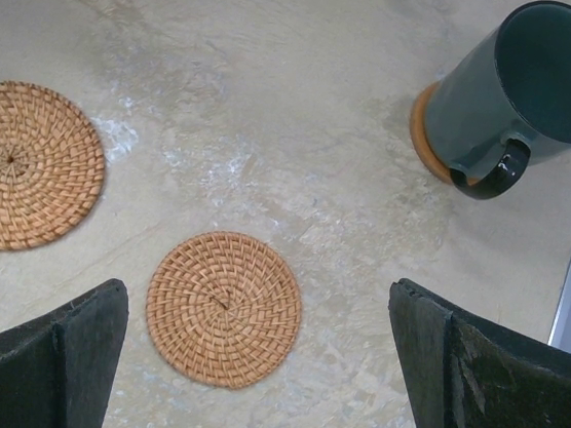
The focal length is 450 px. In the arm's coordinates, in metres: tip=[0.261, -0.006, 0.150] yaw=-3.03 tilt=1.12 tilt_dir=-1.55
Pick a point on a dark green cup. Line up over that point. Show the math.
Dark green cup: at (528, 101)
Spot straight below the gripper: (221, 312)
Error right in the picture ≈ 0.220 m
Error up in the picture ≈ 0.153 m
Picture right, in the arm's axes = (cos(yaw), sin(yaw)) = (cos(-3.03), sin(-3.03)) = (-0.994, -0.111)
Picture up, in the arm's axes = (-sin(yaw), cos(yaw)) = (0.111, -0.994)
Move = error right × picture right + error up × picture up = 0.220 × (-0.994, -0.111) + 0.153 × (0.111, -0.994) = (-0.202, -0.177) m
New position = tip + move = (0.261, -0.006) + (-0.202, -0.177) = (0.059, -0.183) m
Distance to move = √((-0.202)² + (-0.177)²) = 0.269 m
Lined up to begin with (within 0.02 m)? 0.269 ≥ 0.02, so no
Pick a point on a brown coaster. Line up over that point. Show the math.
Brown coaster: at (8, 150)
Spot straight below the gripper: (221, 312)
Error right in the picture ≈ -0.133 m
Error up in the picture ≈ 0.096 m
Picture right, in the arm's axes = (cos(yaw), sin(yaw)) = (cos(-3.03), sin(-3.03)) = (-0.994, -0.111)
Picture up, in the arm's axes = (-sin(yaw), cos(yaw)) = (0.111, -0.994)
Move = error right × picture right + error up × picture up = -0.133 × (-0.994, -0.111) + 0.096 × (0.111, -0.994) = (0.143, -0.081) m
New position = tip + move = (0.261, -0.006) + (0.143, -0.081) = (0.404, -0.087) m
Distance to move = √(0.143² + (-0.081)²) = 0.164 m
Lined up to begin with (within 0.02 m)? 0.164 ≥ 0.02, so no
